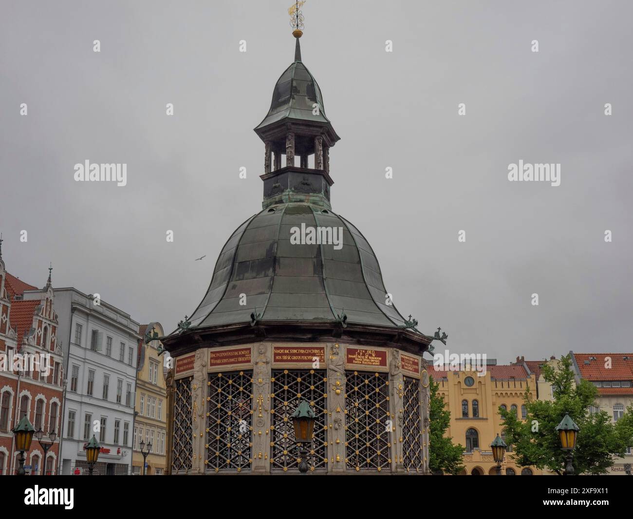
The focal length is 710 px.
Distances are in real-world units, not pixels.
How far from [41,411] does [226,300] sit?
29838mm

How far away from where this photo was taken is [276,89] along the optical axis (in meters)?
31.8

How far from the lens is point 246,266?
86.8ft

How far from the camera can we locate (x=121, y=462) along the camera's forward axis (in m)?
61.6

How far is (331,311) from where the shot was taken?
24.0 meters

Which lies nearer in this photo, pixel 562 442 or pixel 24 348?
pixel 562 442

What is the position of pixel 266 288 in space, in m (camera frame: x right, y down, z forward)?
(-1.76, 1.03, 25.20)

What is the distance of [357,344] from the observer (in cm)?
2362

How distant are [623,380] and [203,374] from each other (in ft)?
203

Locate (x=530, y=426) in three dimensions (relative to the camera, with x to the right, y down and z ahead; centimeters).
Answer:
(1247, 973, 4172)

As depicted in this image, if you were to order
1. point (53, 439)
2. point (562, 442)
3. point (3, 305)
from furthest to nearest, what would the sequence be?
point (3, 305) → point (53, 439) → point (562, 442)

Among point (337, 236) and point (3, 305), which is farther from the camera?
point (3, 305)

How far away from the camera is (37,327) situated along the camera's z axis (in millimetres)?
49625

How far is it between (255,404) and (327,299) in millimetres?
4459

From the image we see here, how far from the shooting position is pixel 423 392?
25.5 m

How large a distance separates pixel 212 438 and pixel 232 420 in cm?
85

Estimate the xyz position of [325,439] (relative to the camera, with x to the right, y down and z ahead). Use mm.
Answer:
(299, 5656, 22484)

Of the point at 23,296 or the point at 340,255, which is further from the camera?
the point at 23,296

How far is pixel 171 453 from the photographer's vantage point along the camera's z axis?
25328mm

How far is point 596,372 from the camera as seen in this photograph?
249 feet

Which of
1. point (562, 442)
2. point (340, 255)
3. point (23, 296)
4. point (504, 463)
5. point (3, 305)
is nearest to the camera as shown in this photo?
point (562, 442)

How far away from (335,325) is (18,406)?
3120cm
